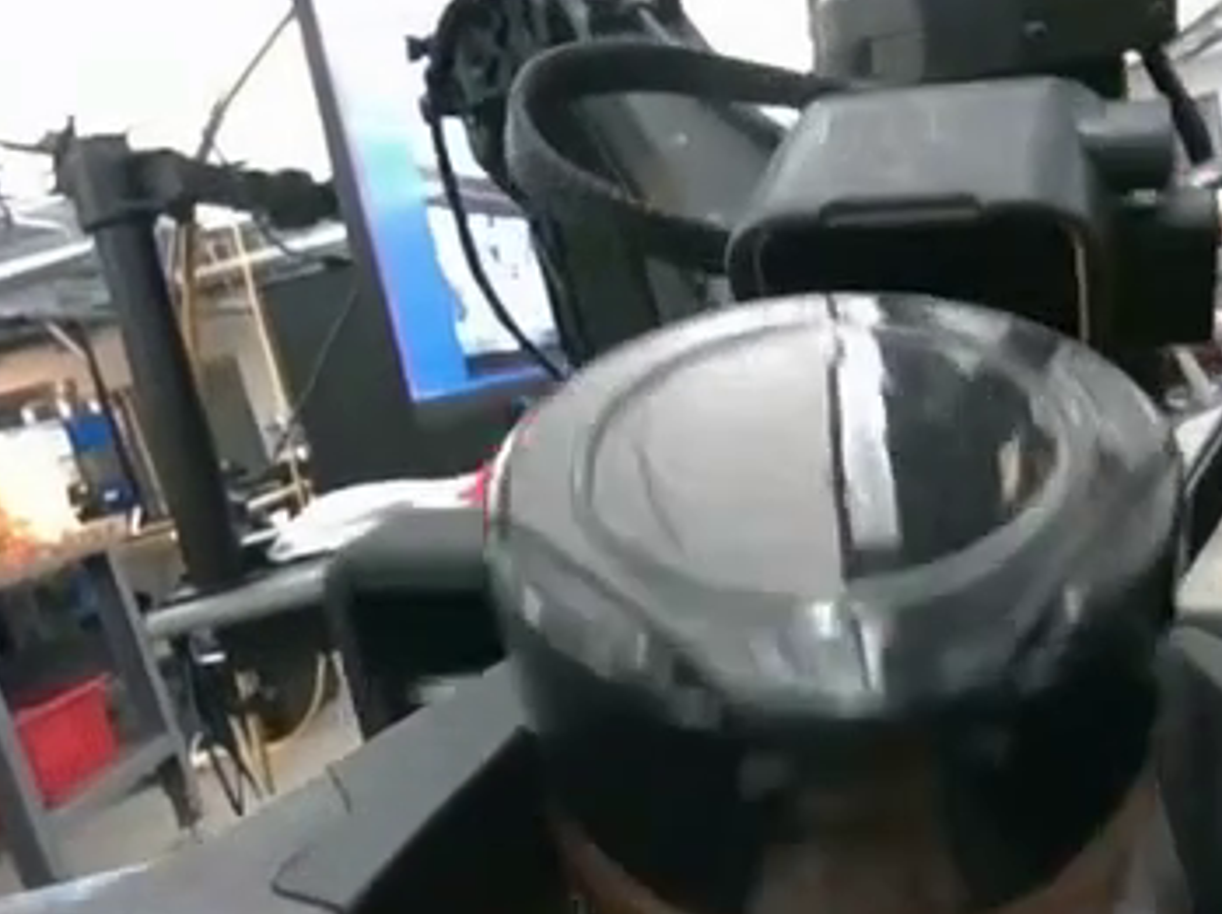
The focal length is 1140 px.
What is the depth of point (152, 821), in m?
3.146
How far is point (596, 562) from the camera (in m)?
0.075
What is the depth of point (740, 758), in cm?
6.9
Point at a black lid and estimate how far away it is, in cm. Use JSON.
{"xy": [838, 534], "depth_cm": 7.5}
